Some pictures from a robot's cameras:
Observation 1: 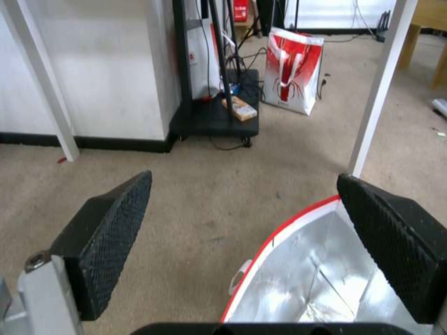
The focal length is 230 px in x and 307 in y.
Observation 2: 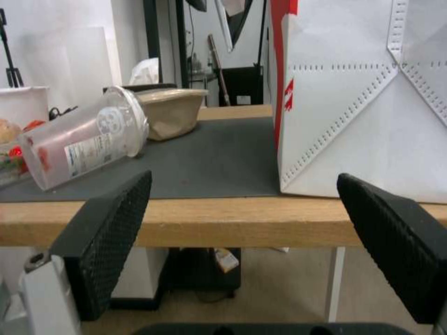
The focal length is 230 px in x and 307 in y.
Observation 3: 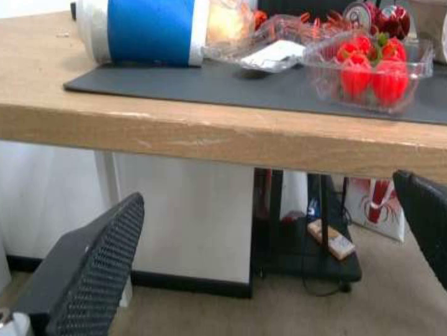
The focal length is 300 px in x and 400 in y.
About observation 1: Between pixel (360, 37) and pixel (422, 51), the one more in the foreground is pixel (422, 51).
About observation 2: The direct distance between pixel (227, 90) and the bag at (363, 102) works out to 2.63 m.
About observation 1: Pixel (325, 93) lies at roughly 1.45 m from the camera.
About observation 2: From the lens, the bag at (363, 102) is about 0.19 m away.
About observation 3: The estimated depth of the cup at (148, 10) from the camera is 0.28 m.
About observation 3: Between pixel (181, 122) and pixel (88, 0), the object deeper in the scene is pixel (88, 0).
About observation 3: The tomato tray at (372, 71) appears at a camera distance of 0.20 m.
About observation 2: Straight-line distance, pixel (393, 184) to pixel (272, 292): 1.04 m.
